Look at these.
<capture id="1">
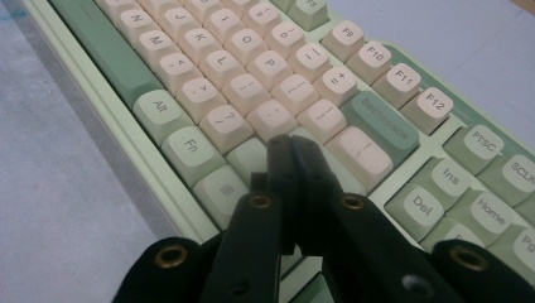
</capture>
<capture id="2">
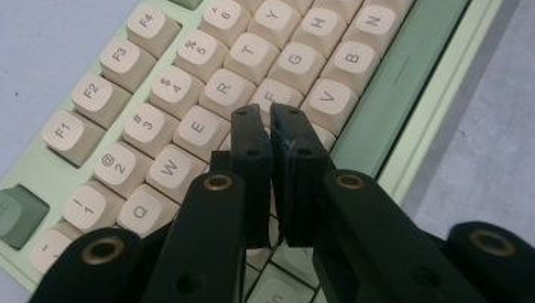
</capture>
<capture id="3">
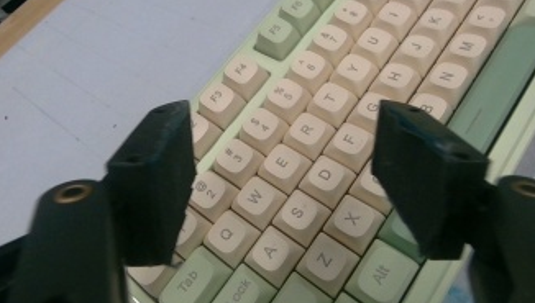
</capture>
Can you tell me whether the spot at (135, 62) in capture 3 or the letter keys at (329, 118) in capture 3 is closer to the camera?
letter keys at (329, 118) in capture 3
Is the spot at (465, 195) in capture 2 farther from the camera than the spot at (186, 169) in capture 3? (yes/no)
yes
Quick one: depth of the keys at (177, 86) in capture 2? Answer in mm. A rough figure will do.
129
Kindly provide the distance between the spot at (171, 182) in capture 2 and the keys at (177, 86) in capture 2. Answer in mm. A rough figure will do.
38
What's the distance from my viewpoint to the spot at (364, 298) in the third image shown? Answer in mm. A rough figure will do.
124
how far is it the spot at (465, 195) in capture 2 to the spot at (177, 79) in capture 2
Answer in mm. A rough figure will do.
123
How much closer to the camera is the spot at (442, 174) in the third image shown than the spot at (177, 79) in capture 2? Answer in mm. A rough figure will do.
52
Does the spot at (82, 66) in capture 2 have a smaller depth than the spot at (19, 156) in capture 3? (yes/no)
yes
